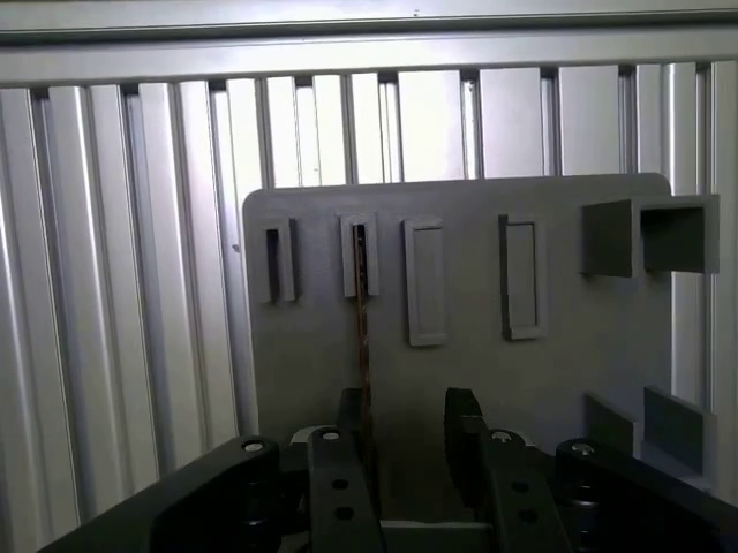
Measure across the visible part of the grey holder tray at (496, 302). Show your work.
True span ≈ 20.5 cm
Opposite edges: (255, 359), (670, 339)
Span in the image = √((670 − 255)² + (359 − 339)²) = 415 px
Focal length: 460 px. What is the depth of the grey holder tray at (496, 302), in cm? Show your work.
Distance from the camera = focal length × true span / span in the image = 460 × 20.5 / 415 = 22.7 cm
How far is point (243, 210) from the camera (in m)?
0.205
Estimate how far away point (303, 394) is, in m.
0.215
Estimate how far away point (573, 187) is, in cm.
21.6
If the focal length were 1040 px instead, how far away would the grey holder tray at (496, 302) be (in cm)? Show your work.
Distance from the camera = focal length × true span / span in the image = 1040 × 20.5 / 415 = 51.4 cm
